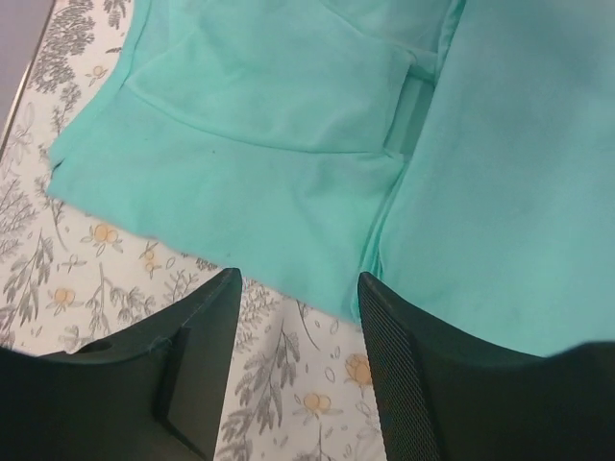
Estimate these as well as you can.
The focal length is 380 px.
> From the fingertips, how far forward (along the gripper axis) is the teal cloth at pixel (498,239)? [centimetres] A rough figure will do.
About 6 centimetres along the axis.
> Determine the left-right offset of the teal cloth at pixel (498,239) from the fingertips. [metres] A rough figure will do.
Around 0.12 metres right.
